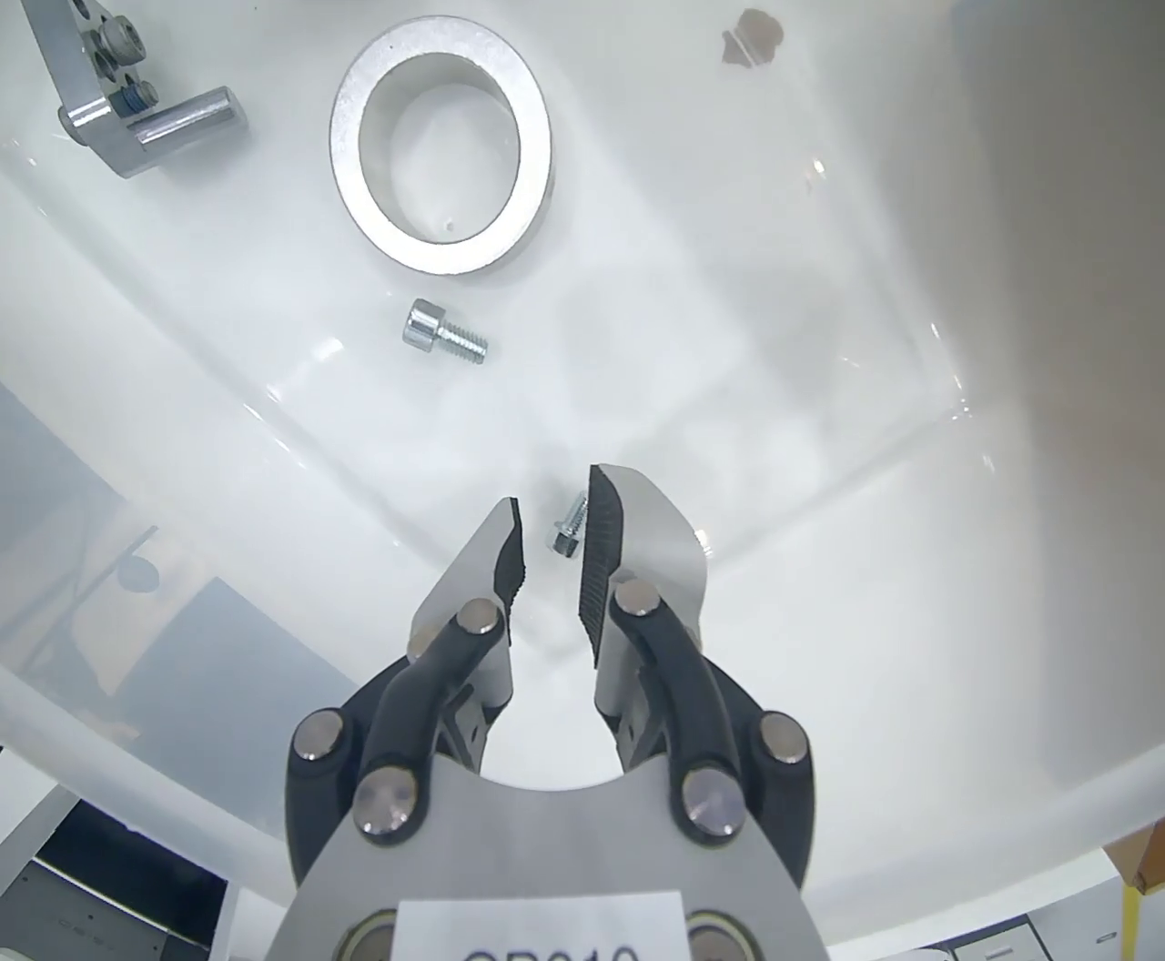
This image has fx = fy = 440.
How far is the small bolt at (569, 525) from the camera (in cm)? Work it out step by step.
Physical size: about 2.2 cm
Edges: (563, 556), (574, 500)
Apparent size = sqrt((574 - 563)^2 + (556 - 500)^2) = 57 px
Depth = focal length * physical size / apparent size = 440 * 2.2 / 57 = 17.0 cm
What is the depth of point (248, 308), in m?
0.132
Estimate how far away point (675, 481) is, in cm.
14.9
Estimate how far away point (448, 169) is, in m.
0.114
